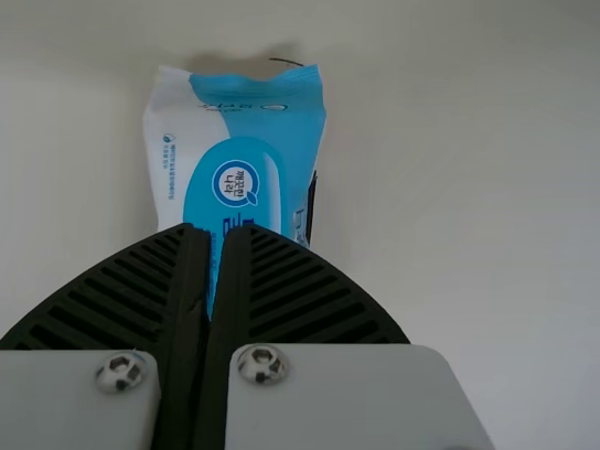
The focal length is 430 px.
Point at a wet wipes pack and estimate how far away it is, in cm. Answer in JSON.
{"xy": [233, 139], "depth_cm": 18.4}
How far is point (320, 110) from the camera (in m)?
0.188
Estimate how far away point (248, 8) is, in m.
0.222
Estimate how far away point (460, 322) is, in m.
0.252
